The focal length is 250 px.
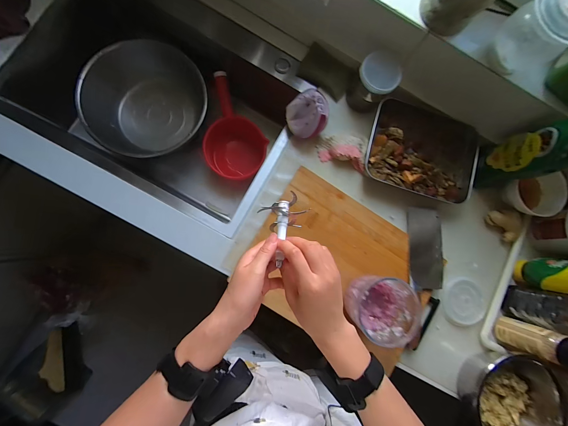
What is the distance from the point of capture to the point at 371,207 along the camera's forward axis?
59.4cm

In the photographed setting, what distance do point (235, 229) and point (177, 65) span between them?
50.3 centimetres

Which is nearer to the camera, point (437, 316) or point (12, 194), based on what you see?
point (437, 316)

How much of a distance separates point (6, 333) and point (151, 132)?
3.441 feet

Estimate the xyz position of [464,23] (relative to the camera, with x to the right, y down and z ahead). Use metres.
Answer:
(0.319, -0.335, 0.447)

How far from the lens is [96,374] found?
4.003ft

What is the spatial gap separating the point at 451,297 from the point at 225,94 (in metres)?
0.769

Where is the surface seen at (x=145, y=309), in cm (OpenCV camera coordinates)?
(-73.2, 51.1, 133.5)

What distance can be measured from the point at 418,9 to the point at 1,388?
190.0 centimetres

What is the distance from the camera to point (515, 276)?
605 millimetres

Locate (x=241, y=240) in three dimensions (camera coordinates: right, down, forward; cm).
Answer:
(-9.3, 6.0, 54.7)

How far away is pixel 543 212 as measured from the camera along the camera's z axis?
60.0cm

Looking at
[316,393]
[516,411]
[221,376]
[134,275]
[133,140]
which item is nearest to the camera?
[221,376]

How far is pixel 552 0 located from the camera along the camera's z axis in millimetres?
375

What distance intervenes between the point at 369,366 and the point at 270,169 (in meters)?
0.413

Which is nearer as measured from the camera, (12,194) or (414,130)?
(414,130)

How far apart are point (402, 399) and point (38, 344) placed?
1.574 m

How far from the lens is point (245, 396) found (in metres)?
0.410

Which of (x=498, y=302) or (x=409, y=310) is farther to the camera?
(x=498, y=302)

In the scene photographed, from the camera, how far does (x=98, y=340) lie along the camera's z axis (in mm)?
1227

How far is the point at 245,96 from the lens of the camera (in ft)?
2.606

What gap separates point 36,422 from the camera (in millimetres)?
1089

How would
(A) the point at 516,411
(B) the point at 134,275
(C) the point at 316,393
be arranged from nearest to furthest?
(C) the point at 316,393, (A) the point at 516,411, (B) the point at 134,275
